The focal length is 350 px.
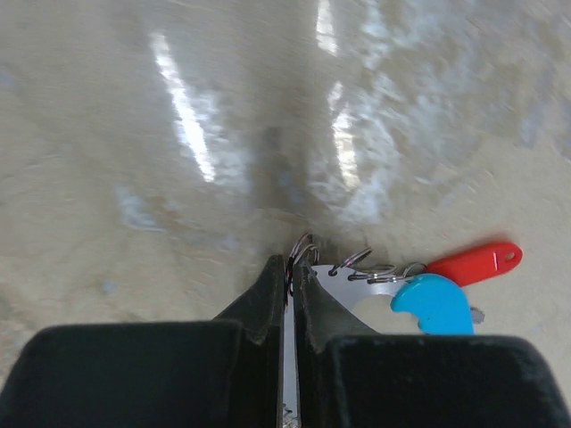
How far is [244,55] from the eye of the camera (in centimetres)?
12.3

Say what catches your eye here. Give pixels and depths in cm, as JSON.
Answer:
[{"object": "red-tagged key", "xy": [474, 264], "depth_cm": 17.1}]

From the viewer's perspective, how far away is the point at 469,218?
16.2 centimetres

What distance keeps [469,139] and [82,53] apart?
0.149 meters

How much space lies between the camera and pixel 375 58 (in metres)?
0.125

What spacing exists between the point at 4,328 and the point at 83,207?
3.74 inches

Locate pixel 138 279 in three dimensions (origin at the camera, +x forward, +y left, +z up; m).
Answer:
(0.171, 0.075, -0.029)

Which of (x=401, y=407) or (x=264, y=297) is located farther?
(x=264, y=297)

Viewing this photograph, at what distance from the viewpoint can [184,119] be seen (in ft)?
0.436

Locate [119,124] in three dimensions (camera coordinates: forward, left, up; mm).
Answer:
(133, 66, 36)

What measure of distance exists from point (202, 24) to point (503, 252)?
0.164 meters

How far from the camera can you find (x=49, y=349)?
0.105ft

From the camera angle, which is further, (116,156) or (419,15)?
(116,156)

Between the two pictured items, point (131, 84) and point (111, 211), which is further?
point (111, 211)

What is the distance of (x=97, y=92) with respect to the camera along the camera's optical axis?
0.415 ft

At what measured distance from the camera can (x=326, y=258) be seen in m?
0.170

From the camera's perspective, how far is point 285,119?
13.5 cm

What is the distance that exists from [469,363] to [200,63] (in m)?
0.124
